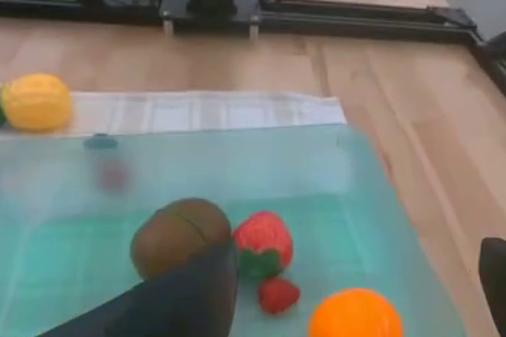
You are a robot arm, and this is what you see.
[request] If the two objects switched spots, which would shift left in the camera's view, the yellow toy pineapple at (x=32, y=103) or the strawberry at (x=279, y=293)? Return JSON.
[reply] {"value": "the strawberry"}
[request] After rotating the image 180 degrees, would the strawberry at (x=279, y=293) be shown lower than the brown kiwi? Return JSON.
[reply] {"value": "no"}
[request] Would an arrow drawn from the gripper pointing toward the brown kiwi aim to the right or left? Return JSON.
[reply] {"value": "left"}
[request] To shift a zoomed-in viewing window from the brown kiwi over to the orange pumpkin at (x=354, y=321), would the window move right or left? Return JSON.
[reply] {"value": "right"}
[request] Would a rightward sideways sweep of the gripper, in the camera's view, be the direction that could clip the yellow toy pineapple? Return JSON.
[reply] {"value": "no"}
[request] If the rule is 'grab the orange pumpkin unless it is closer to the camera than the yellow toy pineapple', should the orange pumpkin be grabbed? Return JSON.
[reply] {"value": "no"}
